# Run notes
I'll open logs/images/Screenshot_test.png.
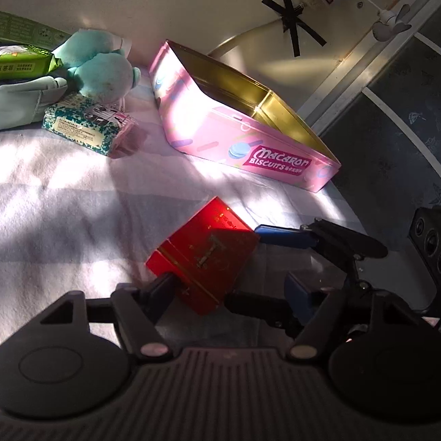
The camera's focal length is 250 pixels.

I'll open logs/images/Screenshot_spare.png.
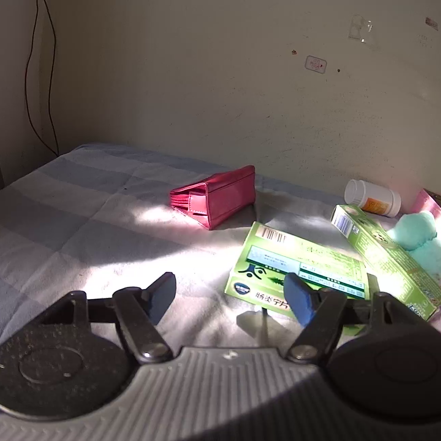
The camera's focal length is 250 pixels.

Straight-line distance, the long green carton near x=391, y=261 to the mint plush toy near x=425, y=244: 6.0 cm.
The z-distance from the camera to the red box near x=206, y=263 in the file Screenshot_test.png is 16.7 cm.
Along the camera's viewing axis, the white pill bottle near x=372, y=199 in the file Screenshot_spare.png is 38.2 cm out.
